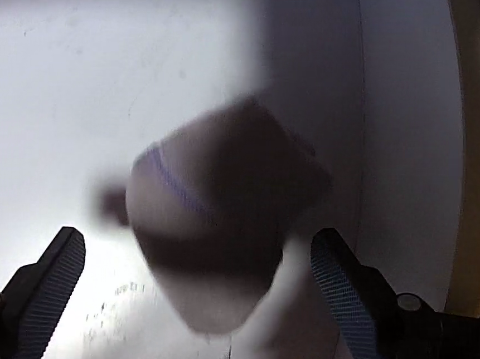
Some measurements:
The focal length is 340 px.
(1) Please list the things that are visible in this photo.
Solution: Two black gripper fingers, a blurred pale item with a bluish line, and a white surface.
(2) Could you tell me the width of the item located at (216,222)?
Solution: A grasp on the item located at (216,222) requires a jaw opening of about 0.098 meters.
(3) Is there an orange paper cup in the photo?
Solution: No, there is not.
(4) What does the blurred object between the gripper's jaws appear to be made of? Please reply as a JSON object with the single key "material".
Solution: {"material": "fabric"}
